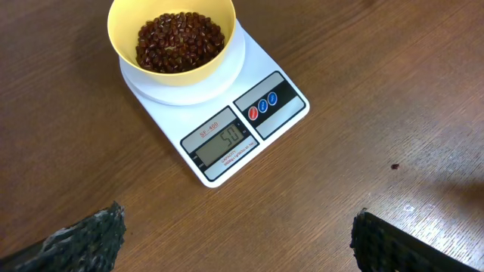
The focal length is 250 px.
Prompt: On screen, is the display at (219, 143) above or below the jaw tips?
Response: In the 2D image, the display at (219, 143) is above the jaw tips.

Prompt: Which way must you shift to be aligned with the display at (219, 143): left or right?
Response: I'm going with left.

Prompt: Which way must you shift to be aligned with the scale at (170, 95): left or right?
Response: I'm going with left.

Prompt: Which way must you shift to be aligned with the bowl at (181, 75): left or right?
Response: I'm going with left.

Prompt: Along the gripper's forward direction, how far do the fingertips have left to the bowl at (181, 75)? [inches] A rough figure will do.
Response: Something like 6 in.

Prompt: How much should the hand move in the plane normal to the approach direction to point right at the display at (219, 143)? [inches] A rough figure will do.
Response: You'd move 1 in to the left and 2 in down.

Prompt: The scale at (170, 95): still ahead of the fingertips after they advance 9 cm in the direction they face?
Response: Yep

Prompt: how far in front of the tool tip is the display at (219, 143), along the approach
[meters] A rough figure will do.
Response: Approx. 0.17 m.

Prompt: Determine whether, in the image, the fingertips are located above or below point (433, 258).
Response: The fingertips appear above point (433, 258) in the image.

